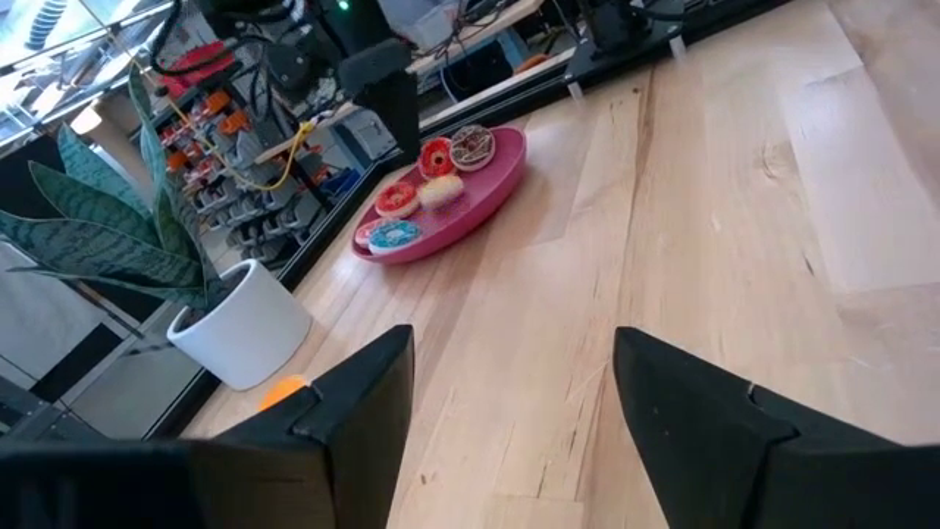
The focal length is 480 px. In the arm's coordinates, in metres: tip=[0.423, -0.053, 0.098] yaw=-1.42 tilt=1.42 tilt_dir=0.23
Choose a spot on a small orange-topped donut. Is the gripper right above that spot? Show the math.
Small orange-topped donut: at (435, 163)
Where the gripper would land: below the image
Offset right in the image: about -0.091 m
Offset up in the image: about 0.427 m
Image right, in the arm's axes = (cos(yaw), sin(yaw)) = (cos(-1.42), sin(-1.42)) = (0.150, -0.989)
Image up, in the arm's axes = (-sin(yaw), cos(yaw)) = (0.989, 0.150)
Move = offset right * image right + offset up * image up = -0.091 * (0.150, -0.989) + 0.427 * (0.989, 0.150) = (0.409, 0.154) m
Target = tip + move = (0.423, -0.053) + (0.409, 0.154) = (0.832, 0.101) m
Length of the move = sqrt(0.409^2 + 0.154^2) = 0.437 m
Lined up (within 0.02 m)? 0.437 >= 0.02, so no
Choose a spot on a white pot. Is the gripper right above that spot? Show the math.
White pot: at (243, 340)
Where the gripper would land: below the image
Offset right in the image: about -0.259 m
Offset up in the image: about 0.221 m
Image right, in the arm's axes = (cos(yaw), sin(yaw)) = (cos(-1.42), sin(-1.42)) = (0.150, -0.989)
Image up, in the arm's axes = (-sin(yaw), cos(yaw)) = (0.989, 0.150)
Move = offset right * image right + offset up * image up = -0.259 * (0.150, -0.989) + 0.221 * (0.989, 0.150) = (0.180, 0.289) m
Target = tip + move = (0.423, -0.053) + (0.180, 0.289) = (0.603, 0.236) m
Length of the move = sqrt(0.180^2 + 0.289^2) = 0.340 m
Lined up (within 0.02 m)? 0.340 >= 0.02, so no
